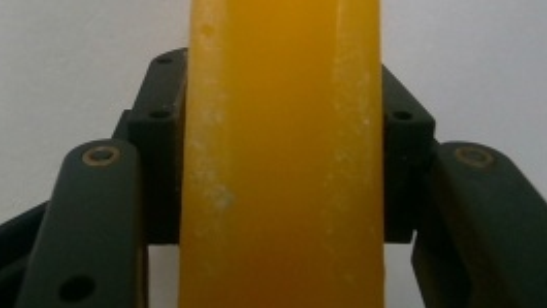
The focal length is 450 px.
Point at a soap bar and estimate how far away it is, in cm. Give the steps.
Position in the image: (283, 275)
Edge pixels: (188, 97), (378, 97)
Size in the image = 378 - 188 = 190 px
True size ≈ 3.1 cm
Depth = focal length × true size / size in the image = 450 × 3.1 / 190 = 7.3 cm
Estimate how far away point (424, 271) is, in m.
0.078
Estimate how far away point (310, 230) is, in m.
0.069
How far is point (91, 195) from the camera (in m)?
0.067
